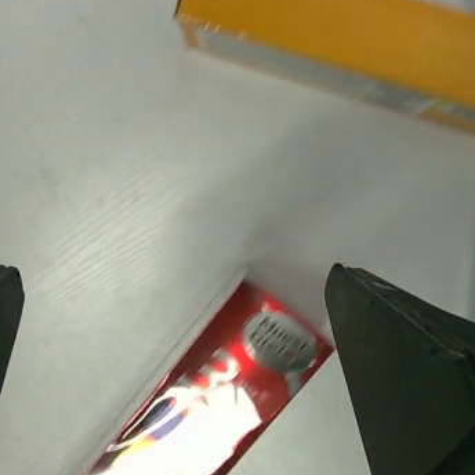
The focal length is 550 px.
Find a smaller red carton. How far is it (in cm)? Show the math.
Position in the image: (257, 352)
Edge pixels: (146, 404), (226, 471)
Span in pixels = √((226 - 146)² + (471 - 404)²) = 104 px
Real span ≈ 5.1 cm
Depth = focal length × real span / span in pixels = 550 × 5.1 / 104 = 27.0 cm
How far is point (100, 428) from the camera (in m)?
0.314
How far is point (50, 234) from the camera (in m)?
0.316
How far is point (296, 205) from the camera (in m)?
0.299
